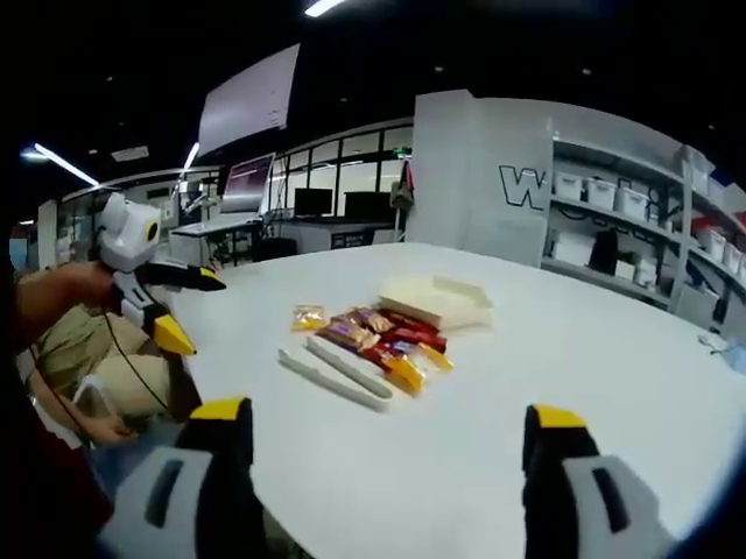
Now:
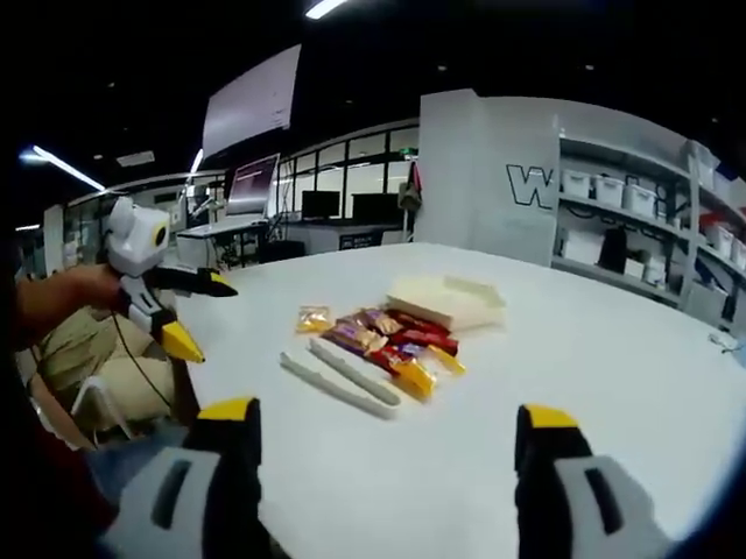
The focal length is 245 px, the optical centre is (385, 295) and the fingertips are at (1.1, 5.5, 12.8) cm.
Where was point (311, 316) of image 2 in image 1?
[307, 314]
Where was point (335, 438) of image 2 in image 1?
[332, 429]
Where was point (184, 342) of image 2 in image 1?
[176, 335]
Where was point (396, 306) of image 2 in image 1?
[388, 306]
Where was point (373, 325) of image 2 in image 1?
[366, 323]
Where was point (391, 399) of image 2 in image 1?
[383, 393]
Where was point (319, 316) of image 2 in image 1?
[315, 314]
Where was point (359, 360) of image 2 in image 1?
[353, 356]
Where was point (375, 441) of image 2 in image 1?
[370, 435]
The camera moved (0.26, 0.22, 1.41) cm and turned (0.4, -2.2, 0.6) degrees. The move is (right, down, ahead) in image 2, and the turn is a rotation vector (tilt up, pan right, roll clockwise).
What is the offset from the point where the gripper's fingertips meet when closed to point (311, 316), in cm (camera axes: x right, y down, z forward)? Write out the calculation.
Match in image 1: (307, 314)
Lens distortion: small
With the camera's turn undone = (307, 314) rotated by (-0.4, 2.2, -0.6) degrees = (317, 316)
Disparity in x = 317 − 311 = 6 px, too small to triangulate
Depth by eye ≈ 33.7 cm
Right of the camera ≈ -10.5 cm
Down from the camera ≈ 3.0 cm
From the fingertips = (right, down, depth) − fingertips = (-10.5, 3.0, 33.7) − (1.1, 5.5, 12.8) = (-11.6, -2.5, 20.9) cm
Would closing now pinch that exact spot? no
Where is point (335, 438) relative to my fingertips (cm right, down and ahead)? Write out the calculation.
Match in image 1: (332, 429)
Lens distortion: too large to triangulate
Depth by eye ≈ 16.5 cm
Right of the camera ≈ -4.0 cm
Down from the camera ≈ 11.2 cm
From the fingertips = (right, down, depth) − fingertips = (-4.0, 11.2, 16.5) − (1.1, 5.5, 12.8) = (-5.1, 5.7, 3.7) cm
Would closing now pinch that exact spot? no
